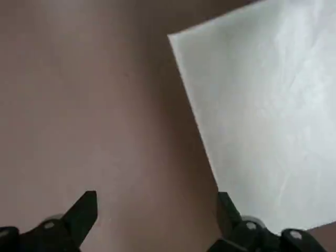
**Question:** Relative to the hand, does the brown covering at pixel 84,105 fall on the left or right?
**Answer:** left

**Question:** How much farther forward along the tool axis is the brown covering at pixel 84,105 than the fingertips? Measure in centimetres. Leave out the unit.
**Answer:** 25.9

